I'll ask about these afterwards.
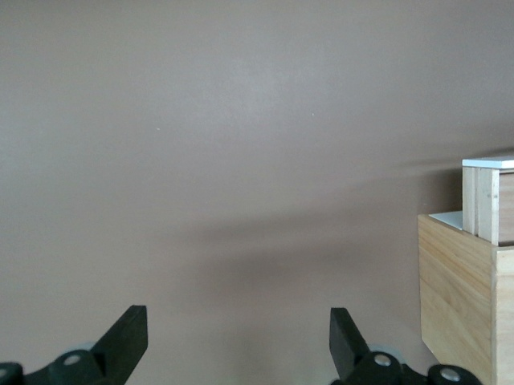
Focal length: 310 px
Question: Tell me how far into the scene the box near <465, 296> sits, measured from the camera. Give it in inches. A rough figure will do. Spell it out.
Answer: Eighteen inches.

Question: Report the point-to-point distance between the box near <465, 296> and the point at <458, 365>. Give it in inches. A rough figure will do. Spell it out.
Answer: Five inches.

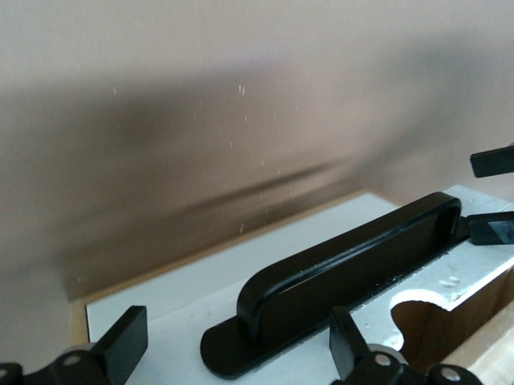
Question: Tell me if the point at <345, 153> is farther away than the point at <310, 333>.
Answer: Yes.

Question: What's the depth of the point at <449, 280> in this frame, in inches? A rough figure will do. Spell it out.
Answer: Eight inches.

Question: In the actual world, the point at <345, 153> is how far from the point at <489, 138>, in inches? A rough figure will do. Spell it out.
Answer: Thirteen inches.

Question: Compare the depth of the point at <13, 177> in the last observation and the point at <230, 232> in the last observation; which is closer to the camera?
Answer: The point at <13, 177> in the last observation.

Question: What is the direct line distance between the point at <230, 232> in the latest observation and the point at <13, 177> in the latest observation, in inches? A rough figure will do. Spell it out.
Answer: Seven inches.

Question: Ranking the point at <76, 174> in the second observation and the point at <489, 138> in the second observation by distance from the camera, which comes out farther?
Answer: The point at <489, 138> in the second observation.

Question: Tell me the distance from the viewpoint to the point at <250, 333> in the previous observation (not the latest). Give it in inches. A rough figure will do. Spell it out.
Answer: Twenty-four inches.

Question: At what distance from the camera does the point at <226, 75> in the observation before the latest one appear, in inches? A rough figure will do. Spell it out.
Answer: Twenty-one inches.

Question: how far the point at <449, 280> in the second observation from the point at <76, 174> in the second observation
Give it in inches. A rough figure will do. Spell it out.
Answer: Eleven inches.

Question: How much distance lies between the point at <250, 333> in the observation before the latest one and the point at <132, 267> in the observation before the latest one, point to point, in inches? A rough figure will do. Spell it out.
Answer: Ten inches.

